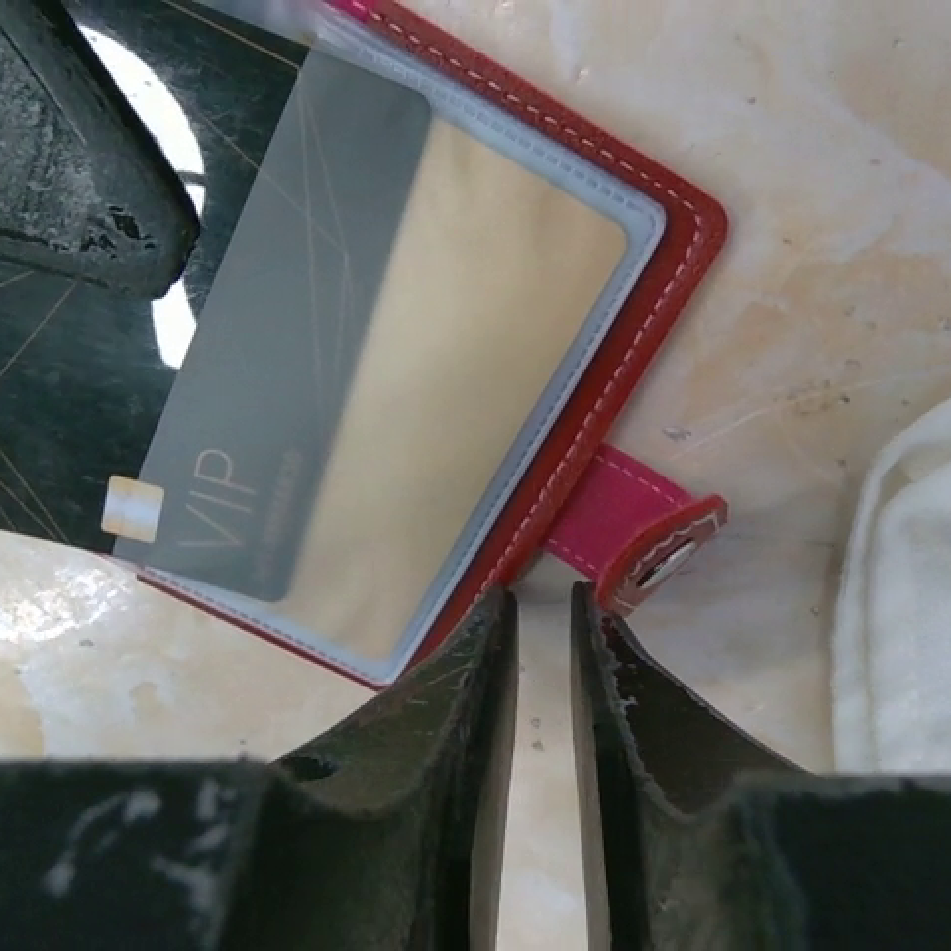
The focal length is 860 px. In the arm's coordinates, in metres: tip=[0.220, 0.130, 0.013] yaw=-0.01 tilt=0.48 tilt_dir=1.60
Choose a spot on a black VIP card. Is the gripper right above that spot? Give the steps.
Black VIP card: at (72, 381)
Going straight down, the gripper lands at: (543, 589)
Error right in the picture ~ -0.072 m
Error up in the picture ~ 0.039 m
Picture right, in the arm's axes = (cos(yaw), sin(yaw)) = (cos(-0.01), sin(-0.01)) = (1.000, -0.010)
Picture up, in the arm's axes = (-sin(yaw), cos(yaw)) = (0.010, 1.000)
Move = error right * picture right + error up * picture up = -0.072 * (1.000, -0.010) + 0.039 * (0.010, 1.000) = (-0.072, 0.040) m
Target = tip + move = (0.220, 0.130) + (-0.072, 0.040) = (0.148, 0.170) m
Length of the move = sqrt((-0.072)**2 + 0.040**2) = 0.082 m
Lined up (within 0.02 m)? 0.082 >= 0.02, so no
